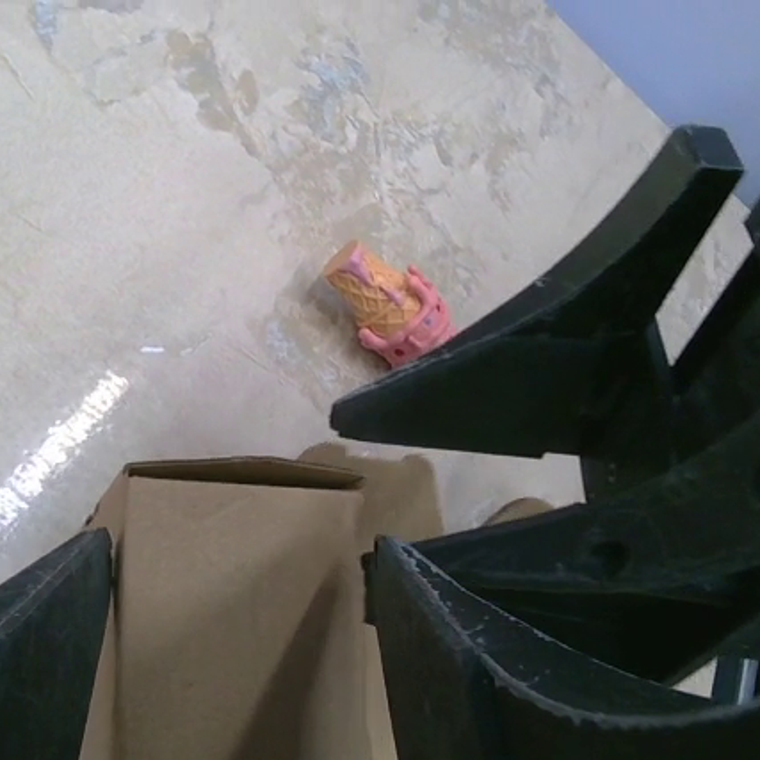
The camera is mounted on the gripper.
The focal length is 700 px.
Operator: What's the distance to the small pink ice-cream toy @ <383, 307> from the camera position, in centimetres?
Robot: 29.5 cm
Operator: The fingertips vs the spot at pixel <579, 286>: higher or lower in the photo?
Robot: lower
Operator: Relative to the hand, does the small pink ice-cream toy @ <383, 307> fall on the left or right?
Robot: right
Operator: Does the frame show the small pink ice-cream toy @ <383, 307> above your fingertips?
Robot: yes
